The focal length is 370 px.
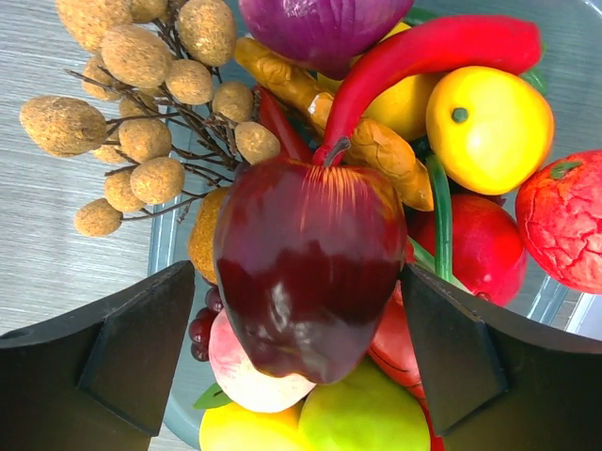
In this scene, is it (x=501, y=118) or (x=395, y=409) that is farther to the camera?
(x=395, y=409)

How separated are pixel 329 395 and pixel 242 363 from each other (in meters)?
0.052

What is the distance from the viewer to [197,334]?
0.260 meters

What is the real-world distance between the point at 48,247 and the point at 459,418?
1.100ft

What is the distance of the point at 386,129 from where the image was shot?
0.537 feet

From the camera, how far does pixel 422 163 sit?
186mm

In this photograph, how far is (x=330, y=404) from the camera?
20.0cm

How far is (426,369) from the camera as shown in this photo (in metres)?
0.117

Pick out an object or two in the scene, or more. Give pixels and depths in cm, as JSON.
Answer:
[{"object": "dark red apple", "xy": [306, 263], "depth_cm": 11.4}, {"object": "red chili", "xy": [423, 56], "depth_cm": 16.8}, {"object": "lemon", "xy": [484, 127], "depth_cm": 16.7}, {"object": "food bowl", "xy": [160, 244], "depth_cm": 22.2}]

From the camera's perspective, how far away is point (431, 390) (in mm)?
112

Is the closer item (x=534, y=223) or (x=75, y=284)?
(x=534, y=223)

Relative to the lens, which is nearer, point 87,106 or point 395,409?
point 87,106

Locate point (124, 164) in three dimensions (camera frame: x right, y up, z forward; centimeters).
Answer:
(-13.5, 4.6, 27.9)

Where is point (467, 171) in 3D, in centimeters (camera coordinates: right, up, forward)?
(8.1, 2.6, 17.9)

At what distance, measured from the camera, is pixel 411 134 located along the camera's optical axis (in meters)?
0.199

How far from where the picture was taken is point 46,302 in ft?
1.069

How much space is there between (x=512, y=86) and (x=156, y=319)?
17.7cm

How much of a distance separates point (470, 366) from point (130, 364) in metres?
0.084
